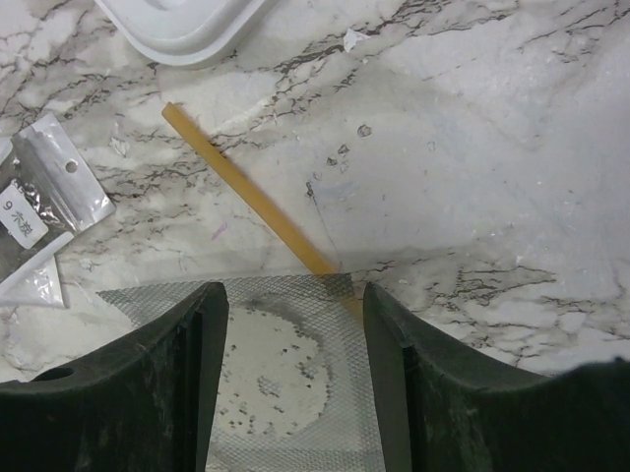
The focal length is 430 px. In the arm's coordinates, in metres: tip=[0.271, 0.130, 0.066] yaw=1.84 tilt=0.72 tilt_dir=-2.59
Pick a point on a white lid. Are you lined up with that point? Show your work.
White lid: at (182, 31)
Going straight down, the gripper lands at: (324, 258)
Offset right in the picture ≈ -0.055 m
Offset up in the picture ≈ 0.098 m
Picture right, in the arm's axes = (cos(yaw), sin(yaw)) = (cos(1.84), sin(1.84)) = (-0.266, 0.964)
Picture up, in the arm's axes = (-sin(yaw), cos(yaw)) = (-0.964, -0.266)
Move = offset right × picture right + offset up × picture up = -0.055 × (-0.266, 0.964) + 0.098 × (-0.964, -0.266) = (-0.080, -0.079) m
New position = tip + move = (0.271, 0.130) + (-0.080, -0.079) = (0.191, 0.051) m
Length of the move = √((-0.080)² + (-0.079)²) = 0.112 m
Lined up (within 0.02 m)? 0.112 ≥ 0.02, so no
